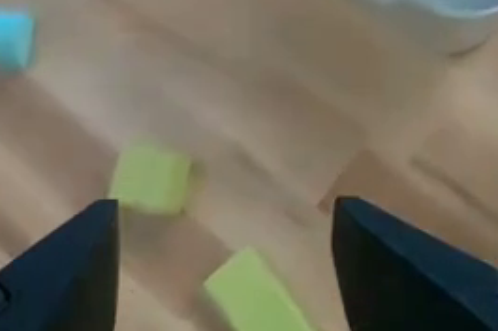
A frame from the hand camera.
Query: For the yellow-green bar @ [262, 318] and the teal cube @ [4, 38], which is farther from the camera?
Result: teal cube
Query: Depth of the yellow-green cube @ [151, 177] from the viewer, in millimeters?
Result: 304
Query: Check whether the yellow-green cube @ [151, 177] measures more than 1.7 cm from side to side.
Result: Yes
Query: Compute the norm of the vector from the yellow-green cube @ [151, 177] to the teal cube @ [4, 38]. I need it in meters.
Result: 0.135
